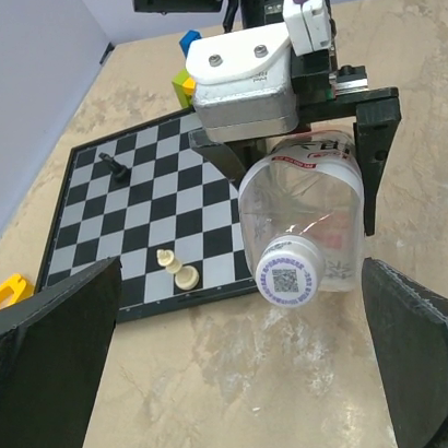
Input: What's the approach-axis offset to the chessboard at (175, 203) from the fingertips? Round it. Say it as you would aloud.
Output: twenty-seven centimetres
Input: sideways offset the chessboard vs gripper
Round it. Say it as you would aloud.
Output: left ten centimetres
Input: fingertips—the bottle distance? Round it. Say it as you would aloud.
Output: nine centimetres
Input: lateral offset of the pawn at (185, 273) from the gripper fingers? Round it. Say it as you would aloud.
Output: left seven centimetres
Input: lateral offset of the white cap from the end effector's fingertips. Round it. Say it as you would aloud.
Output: right two centimetres
